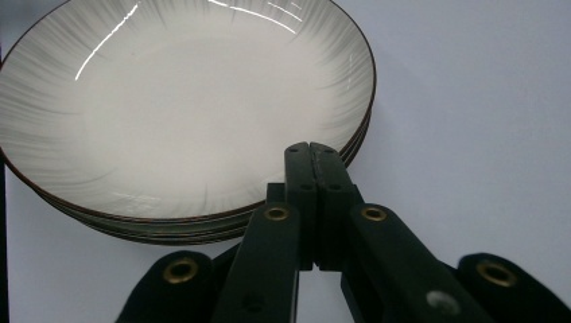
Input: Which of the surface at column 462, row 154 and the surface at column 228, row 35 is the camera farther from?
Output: The surface at column 228, row 35
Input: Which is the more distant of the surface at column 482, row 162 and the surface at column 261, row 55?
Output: The surface at column 261, row 55
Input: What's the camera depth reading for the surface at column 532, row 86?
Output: 21.2 centimeters
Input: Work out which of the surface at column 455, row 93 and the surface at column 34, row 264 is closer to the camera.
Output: The surface at column 34, row 264
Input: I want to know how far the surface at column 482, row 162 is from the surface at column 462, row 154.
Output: 1.2 centimeters
